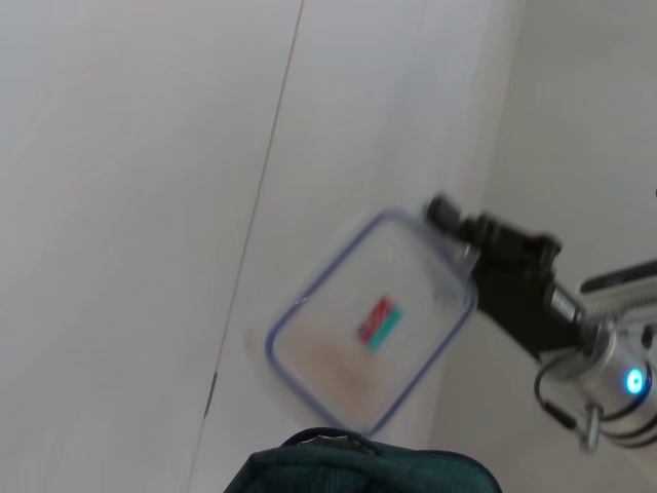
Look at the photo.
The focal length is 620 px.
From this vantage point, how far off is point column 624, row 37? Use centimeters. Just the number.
162.4

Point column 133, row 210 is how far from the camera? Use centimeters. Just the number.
47.1

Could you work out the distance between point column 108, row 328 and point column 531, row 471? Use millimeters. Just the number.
1339

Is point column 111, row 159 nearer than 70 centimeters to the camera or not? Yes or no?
Yes.

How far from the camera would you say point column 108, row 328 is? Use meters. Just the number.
0.468

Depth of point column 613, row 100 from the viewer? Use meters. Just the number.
1.607

